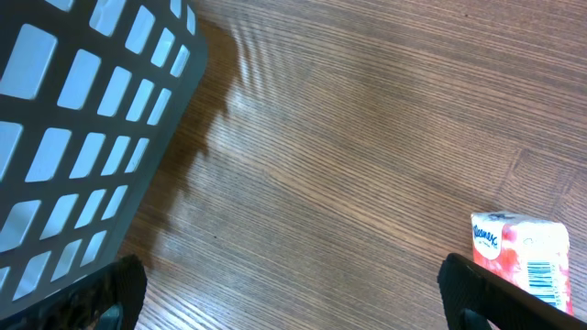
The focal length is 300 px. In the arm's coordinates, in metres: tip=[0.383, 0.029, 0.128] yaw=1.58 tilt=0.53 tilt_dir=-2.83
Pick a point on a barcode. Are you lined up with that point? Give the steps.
Barcode: pixel (541, 269)
Spot straight below the gripper: (322, 218)
Offset right in the picture ≈ 0.122 m
Offset up in the picture ≈ -0.017 m
Picture right, in the arm's axes = (cos(yaw), sin(yaw)) = (cos(1.58), sin(1.58)) = (-0.009, 1.000)
Picture up, in the arm's axes = (-sin(yaw), cos(yaw)) = (-1.000, -0.009)
Move = offset right × picture right + offset up × picture up = 0.122 × (-0.009, 1.000) + (-0.017) × (-1.000, -0.009) = (0.016, 0.122) m
New position = tip + move = (0.383, 0.029) + (0.016, 0.122) = (0.399, 0.151) m
Distance to move = √(0.016² + 0.122²) = 0.123 m
Lined up (within 0.02 m)? 0.123 ≥ 0.02, so no
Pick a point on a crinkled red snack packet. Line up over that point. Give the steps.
Crinkled red snack packet: pixel (520, 242)
Spot straight below the gripper: (322, 218)
Offset right in the picture ≈ 0.113 m
Offset up in the picture ≈ -0.003 m
Picture right, in the arm's axes = (cos(yaw), sin(yaw)) = (cos(1.58), sin(1.58)) = (-0.009, 1.000)
Picture up, in the arm's axes = (-sin(yaw), cos(yaw)) = (-1.000, -0.009)
Move = offset right × picture right + offset up × picture up = 0.113 × (-0.009, 1.000) + (-0.003) × (-1.000, -0.009) = (0.002, 0.113) m
New position = tip + move = (0.383, 0.029) + (0.002, 0.113) = (0.385, 0.142) m
Distance to move = √(0.002² + 0.113²) = 0.113 m
Lined up already (within 0.02 m)? 0.113 ≥ 0.02, so no
